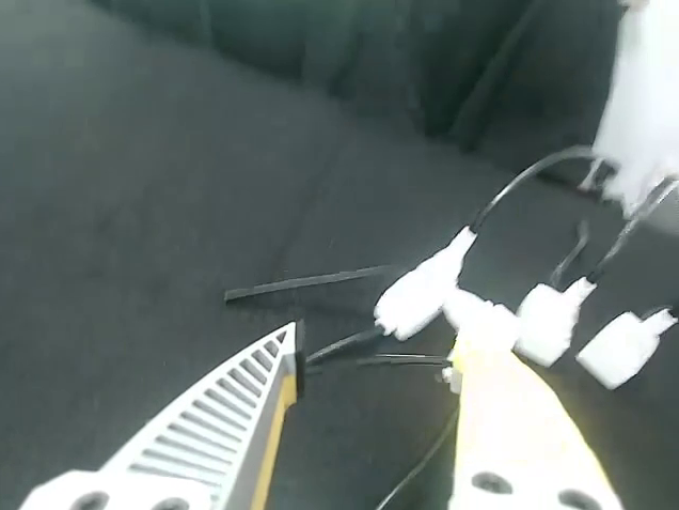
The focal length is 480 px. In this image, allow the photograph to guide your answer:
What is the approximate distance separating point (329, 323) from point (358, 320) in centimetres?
1.9

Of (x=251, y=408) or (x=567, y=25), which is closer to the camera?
(x=251, y=408)

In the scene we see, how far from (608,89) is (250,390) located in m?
0.496

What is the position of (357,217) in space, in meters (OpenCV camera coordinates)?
(0.013, -0.027, 0.351)

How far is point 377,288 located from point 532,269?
12.8cm

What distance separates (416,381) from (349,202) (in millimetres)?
143

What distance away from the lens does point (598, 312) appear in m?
0.352

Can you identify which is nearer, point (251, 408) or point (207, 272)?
point (251, 408)

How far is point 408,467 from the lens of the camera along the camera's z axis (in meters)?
0.243

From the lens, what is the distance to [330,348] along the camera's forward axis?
273 mm

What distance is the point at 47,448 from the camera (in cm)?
20.7

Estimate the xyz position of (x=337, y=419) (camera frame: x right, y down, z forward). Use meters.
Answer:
(-0.001, 0.084, 0.249)

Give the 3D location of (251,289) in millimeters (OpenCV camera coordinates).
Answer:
(-52, 20, 285)

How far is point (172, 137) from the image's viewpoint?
1.166 ft

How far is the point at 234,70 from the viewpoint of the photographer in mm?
437

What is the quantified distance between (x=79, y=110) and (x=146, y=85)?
61 mm

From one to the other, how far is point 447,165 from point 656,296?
190 millimetres

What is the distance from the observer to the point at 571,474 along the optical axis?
76mm

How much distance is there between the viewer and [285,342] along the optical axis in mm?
113

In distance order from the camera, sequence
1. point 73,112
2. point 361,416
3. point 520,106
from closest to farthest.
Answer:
1. point 361,416
2. point 73,112
3. point 520,106

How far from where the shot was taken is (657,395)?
316mm

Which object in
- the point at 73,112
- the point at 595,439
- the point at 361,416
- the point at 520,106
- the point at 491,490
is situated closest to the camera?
the point at 491,490
